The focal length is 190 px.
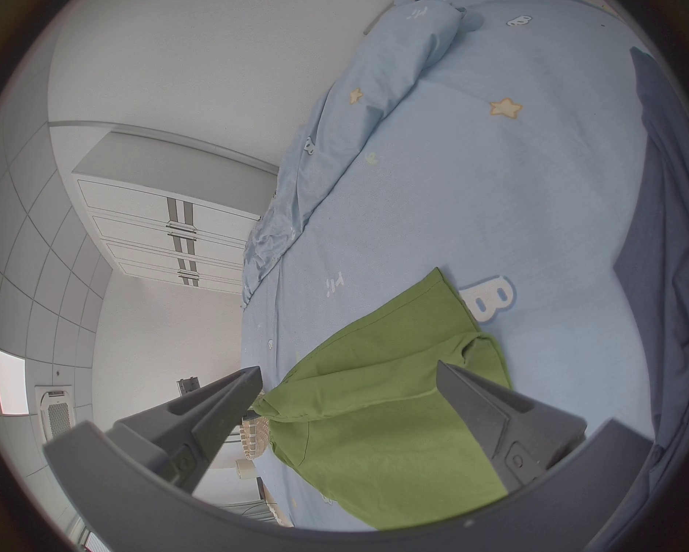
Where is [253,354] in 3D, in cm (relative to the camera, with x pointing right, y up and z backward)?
(-41.7, -36.1, -78.5)

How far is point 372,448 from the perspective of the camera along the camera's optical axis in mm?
162

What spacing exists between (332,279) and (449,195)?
8.86 inches

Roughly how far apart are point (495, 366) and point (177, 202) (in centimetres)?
154.3

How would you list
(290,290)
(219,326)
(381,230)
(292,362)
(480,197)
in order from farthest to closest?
(219,326) → (290,290) → (292,362) → (381,230) → (480,197)

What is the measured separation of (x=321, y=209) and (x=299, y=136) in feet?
1.123

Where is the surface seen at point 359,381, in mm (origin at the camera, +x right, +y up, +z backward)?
(16, -117, -193)

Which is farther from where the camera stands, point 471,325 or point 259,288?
point 259,288

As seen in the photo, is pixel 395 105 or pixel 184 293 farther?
pixel 184 293

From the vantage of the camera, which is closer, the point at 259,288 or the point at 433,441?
the point at 433,441

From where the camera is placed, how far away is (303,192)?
1.467 ft

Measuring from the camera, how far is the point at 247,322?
1.081 metres

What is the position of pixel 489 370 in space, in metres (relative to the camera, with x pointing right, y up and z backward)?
(0.110, -0.072, -0.114)

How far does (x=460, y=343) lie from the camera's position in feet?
0.440

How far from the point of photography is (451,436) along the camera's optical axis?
0.379ft

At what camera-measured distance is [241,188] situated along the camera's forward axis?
1.178 m

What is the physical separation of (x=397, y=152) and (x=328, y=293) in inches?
10.18

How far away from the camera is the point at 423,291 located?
0.599 feet

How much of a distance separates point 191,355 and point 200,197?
2772 mm

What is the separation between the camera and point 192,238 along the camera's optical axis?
126.1 centimetres

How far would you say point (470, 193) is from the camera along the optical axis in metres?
0.155

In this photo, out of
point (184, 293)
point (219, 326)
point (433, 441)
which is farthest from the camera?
point (219, 326)

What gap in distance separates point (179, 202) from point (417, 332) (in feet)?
4.798
